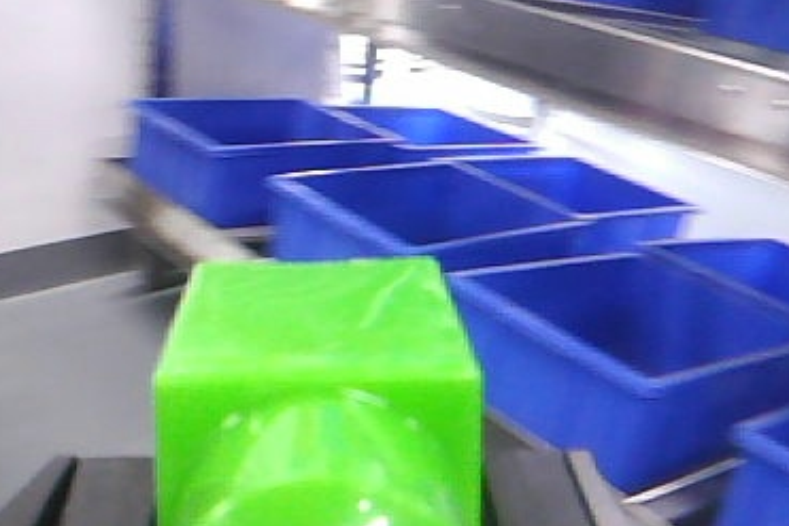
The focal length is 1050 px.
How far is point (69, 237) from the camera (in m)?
2.364
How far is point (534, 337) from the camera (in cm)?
141.0
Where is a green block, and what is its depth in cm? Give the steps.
Location: (315, 365)
Opposite edges: (157, 522), (482, 519)
Span in pixels = sqrt((482 - 157)^2 + (522 - 519)^2) = 325 px
True span: about 2.9 cm
Distance = focal length * true span / span in pixels = 1050 * 2.9 / 325 = 9.4 cm
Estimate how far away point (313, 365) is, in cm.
9.6
